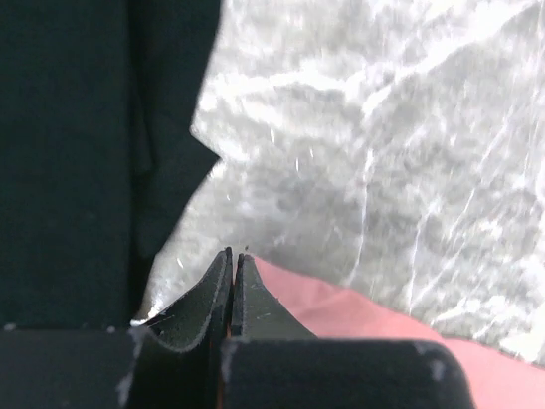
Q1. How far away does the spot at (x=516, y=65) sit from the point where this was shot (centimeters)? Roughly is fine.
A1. About 23 centimeters from the camera.

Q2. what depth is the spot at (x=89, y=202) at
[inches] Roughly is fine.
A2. That's 6 inches.

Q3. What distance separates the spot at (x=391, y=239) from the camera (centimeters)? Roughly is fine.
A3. It's about 22 centimeters away.

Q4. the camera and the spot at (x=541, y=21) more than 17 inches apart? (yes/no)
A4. No.

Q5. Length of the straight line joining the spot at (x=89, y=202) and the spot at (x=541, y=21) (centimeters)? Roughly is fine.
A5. It comes to 26 centimeters.

